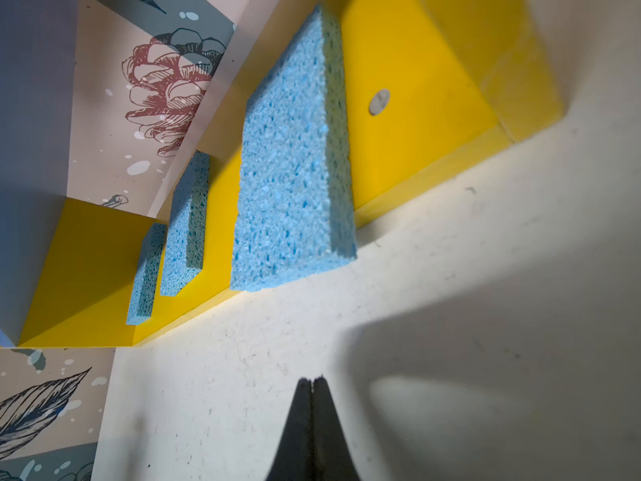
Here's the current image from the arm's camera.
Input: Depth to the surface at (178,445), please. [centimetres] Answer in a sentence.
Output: Relative to the camera, the surface at (178,445) sits at a depth of 21.9 centimetres.
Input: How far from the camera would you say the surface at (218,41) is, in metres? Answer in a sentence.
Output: The range from the camera to the surface at (218,41) is 0.398 metres.
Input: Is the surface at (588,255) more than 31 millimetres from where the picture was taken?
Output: yes
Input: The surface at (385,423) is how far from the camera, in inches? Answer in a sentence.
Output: The surface at (385,423) appears at a camera distance of 3.6 inches.
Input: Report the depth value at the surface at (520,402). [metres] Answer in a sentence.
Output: From where the picture was taken, the surface at (520,402) is about 0.067 metres away.
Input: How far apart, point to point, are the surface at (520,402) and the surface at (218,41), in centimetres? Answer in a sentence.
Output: The distance separating the surface at (520,402) and the surface at (218,41) is roughly 50.0 centimetres.
